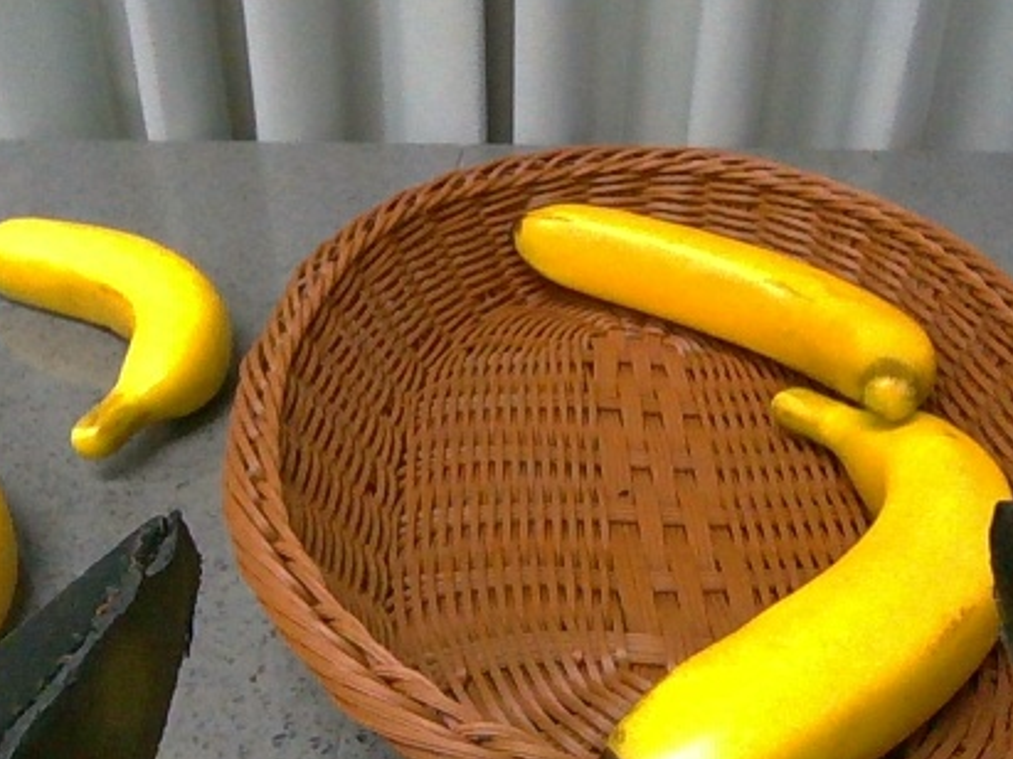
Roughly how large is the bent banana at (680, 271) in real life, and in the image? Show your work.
True size ≈ 17.3 cm
Opposite edges: (533, 211), (932, 376)
Size in pixels = sqrt((932 - 533)^2 + (376 - 211)^2) = 432 px
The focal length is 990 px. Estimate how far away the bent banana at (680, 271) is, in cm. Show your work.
Distance from the camera = focal length * true size / size in pixels = 990 * 17.3 / 432 = 39.6 cm
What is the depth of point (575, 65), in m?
0.630
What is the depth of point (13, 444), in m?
0.367
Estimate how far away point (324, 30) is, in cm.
62.8
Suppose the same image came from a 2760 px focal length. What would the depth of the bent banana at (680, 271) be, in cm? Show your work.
Distance from the camera = focal length * true size / size in pixels = 2760 * 17.3 / 432 = 110.5 cm
